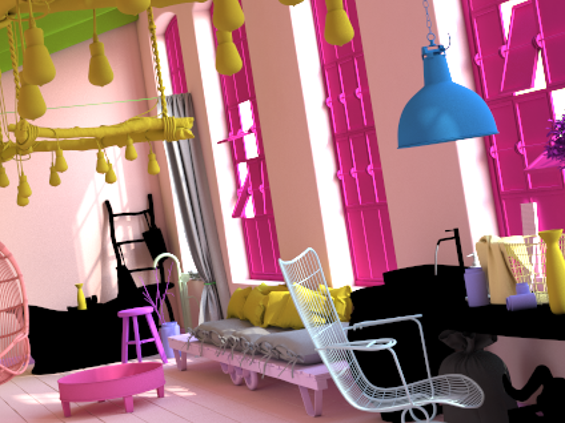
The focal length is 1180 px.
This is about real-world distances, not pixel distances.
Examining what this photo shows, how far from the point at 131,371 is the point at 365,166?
9.02 feet

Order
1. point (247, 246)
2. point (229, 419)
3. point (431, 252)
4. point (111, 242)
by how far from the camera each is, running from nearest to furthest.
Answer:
1. point (431, 252)
2. point (229, 419)
3. point (247, 246)
4. point (111, 242)

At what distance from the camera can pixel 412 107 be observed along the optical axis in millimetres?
6163

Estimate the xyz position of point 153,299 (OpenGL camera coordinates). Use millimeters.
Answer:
(-1394, -958, -12795)

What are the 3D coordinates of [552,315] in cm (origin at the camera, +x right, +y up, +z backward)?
(124, -48, -564)

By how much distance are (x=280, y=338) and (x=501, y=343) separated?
200cm

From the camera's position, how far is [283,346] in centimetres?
867

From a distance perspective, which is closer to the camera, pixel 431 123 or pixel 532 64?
pixel 431 123

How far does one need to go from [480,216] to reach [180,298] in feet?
20.7

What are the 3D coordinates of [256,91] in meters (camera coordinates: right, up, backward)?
(-0.23, 1.08, -10.61)

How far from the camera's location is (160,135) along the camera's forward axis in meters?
9.46

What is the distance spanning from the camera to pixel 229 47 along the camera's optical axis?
14.4 ft

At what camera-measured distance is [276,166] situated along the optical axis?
1043cm

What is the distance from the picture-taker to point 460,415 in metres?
6.77

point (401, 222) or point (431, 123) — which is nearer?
point (431, 123)

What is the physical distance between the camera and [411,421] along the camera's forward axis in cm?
766

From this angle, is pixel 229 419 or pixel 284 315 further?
pixel 284 315

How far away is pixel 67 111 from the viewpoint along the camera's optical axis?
13795 millimetres

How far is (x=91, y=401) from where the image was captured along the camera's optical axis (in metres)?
9.32

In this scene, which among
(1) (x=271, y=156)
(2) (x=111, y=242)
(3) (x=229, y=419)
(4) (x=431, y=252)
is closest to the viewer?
(4) (x=431, y=252)

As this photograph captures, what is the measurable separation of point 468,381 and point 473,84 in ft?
6.29

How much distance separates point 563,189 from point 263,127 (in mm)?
4157

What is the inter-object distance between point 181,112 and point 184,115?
12 cm
